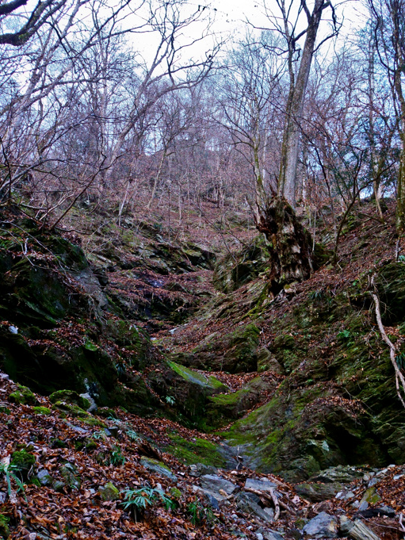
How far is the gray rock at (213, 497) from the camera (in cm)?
535.9
